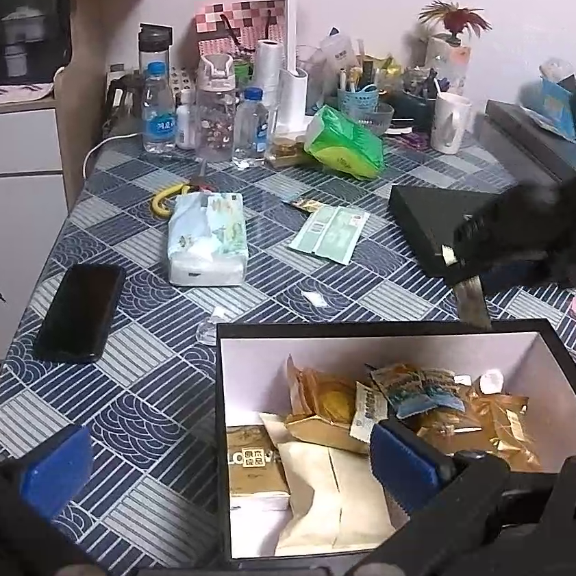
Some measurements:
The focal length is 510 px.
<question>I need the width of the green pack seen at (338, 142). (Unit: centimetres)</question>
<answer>14.6 cm.</answer>
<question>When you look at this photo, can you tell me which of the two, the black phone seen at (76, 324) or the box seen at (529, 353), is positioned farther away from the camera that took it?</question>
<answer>The black phone.</answer>
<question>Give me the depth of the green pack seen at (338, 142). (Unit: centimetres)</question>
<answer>82.4 cm.</answer>
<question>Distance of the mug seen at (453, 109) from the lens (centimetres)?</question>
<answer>93.8 cm.</answer>
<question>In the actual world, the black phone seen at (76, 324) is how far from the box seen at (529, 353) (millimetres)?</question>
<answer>479 mm.</answer>
